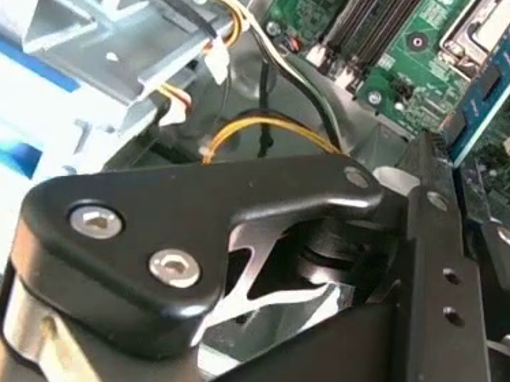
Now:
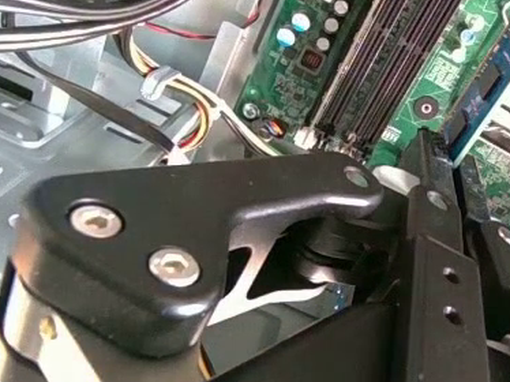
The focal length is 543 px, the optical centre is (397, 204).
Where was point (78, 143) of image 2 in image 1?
[146, 21]
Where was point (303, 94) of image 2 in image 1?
[318, 19]
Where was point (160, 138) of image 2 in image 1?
[206, 26]
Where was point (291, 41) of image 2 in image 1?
out of view
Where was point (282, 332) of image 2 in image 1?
hidden
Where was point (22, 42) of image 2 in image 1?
out of view
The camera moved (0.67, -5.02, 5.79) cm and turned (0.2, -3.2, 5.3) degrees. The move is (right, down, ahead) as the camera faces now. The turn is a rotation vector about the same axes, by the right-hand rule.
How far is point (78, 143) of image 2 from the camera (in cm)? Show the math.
In image 1: (146, 21)
Lens distortion: small
Without the rotation = (146, 21) rotated by (-0.2, 3.2, -5.3) degrees = (167, 50)
Disparity in y = 50 - 143 = -93 px
Pixels from centre = 50 - 204 = -154 px
Depth = (focal length * move down - pixels from centre * move ahead) / disparity = (543 * (-5.02) - (-154) * 5.79) / (-93) = (-2725.86 - (-891.66)) / (-93) = -1834.2 / (-93) = 19.7 cm
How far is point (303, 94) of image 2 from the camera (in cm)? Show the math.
In image 1: (318, 19)
Lens distortion: small
Without the rotation = (318, 19) rotated by (-0.2, 3.2, -5.3) degrees = (332, 29)
Disparity in y = 29 - 94 = -65 px
Pixels from centre = 29 - 204 = -175 px
Depth = (focal length * move down - pixels from centre * move ahead) / disparity = (543 * (-5.02) - (-175) * 5.79) / (-65) = (-2725.86 - (-1013.25)) / (-65) = -1712.61 / (-65) = 26.3 cm
